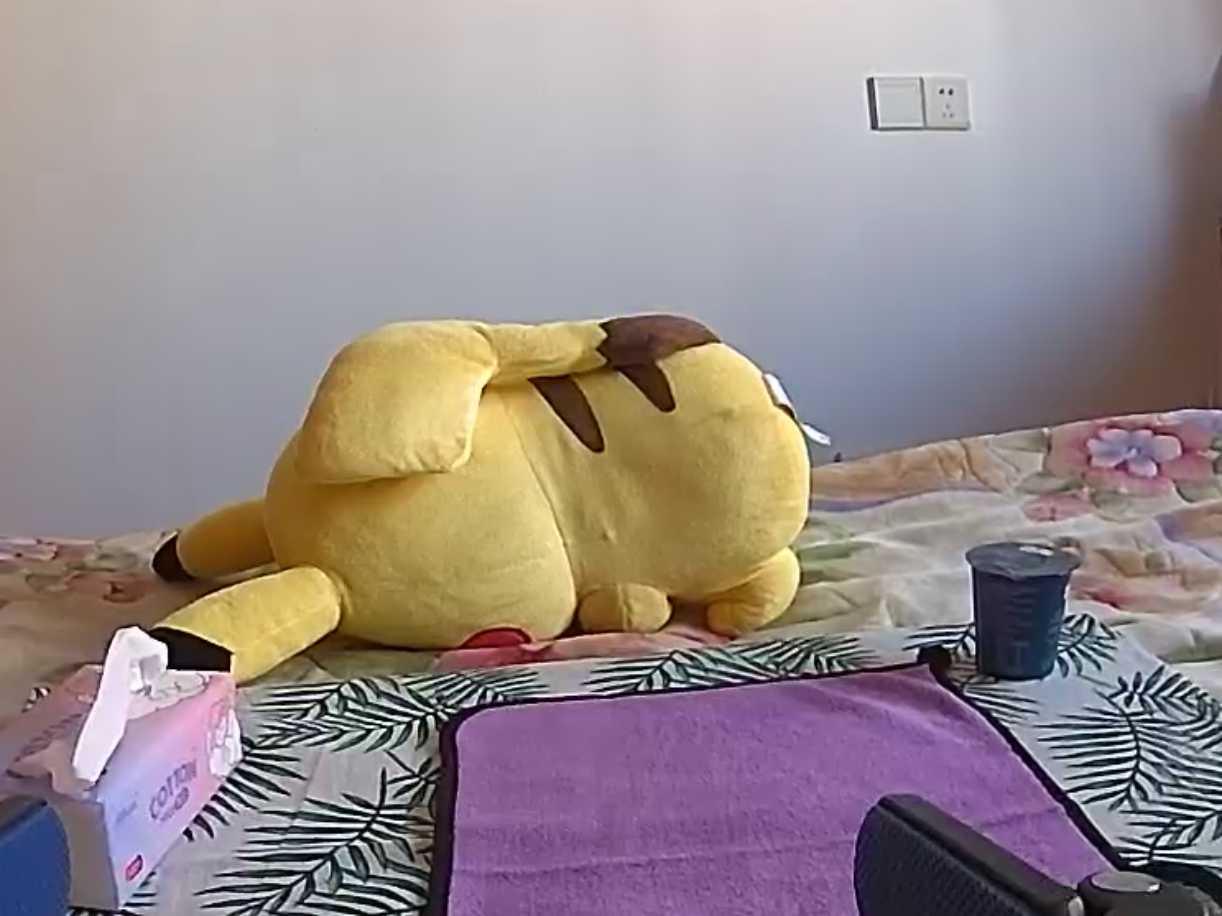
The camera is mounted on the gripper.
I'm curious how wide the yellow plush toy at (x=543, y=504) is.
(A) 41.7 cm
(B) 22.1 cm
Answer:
B
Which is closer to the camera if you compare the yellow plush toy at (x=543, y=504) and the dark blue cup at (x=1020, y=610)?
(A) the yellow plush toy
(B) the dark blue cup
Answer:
B
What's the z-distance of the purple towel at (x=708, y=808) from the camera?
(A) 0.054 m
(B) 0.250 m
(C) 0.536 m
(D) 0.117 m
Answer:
C
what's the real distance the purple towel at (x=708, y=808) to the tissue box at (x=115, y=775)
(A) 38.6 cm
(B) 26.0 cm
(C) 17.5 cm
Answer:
B
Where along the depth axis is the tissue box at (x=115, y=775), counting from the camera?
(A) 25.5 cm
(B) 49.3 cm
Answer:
B
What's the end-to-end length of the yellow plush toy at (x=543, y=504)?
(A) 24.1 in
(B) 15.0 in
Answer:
B
